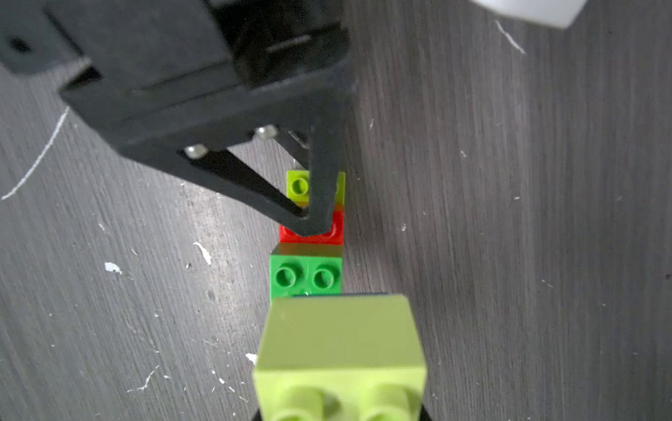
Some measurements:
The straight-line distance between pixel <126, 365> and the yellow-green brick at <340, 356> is 8.6 inches.
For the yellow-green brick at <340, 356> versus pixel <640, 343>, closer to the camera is the yellow-green brick at <340, 356>.
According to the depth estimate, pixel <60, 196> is 7.3 inches from the camera.
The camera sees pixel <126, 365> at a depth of 8.0 inches.
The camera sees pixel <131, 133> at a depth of 3.0 inches.
